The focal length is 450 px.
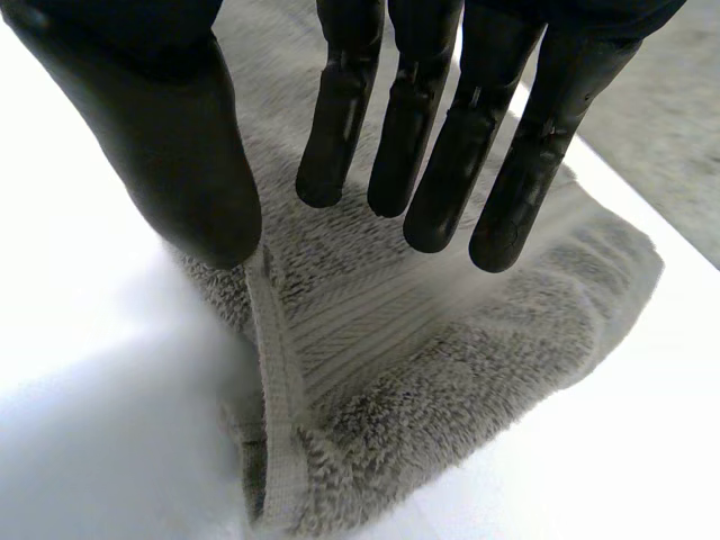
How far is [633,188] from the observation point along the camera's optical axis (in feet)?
1.786

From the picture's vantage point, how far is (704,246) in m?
0.503

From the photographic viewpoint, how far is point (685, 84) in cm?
49.4

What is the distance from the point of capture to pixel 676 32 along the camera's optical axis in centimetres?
49.1

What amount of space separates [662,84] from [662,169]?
3.79 inches

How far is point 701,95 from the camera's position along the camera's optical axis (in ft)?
1.594

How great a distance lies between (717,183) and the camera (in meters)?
0.489

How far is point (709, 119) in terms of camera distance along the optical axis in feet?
1.588

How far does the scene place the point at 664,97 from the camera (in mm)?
509

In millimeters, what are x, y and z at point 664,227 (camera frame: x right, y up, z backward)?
(355, 44, -505)

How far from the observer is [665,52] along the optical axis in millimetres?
501

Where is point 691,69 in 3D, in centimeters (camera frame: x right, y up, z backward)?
(37.2, 21.9, -48.7)

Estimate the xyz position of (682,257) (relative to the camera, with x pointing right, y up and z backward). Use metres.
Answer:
(0.345, 0.010, -0.464)
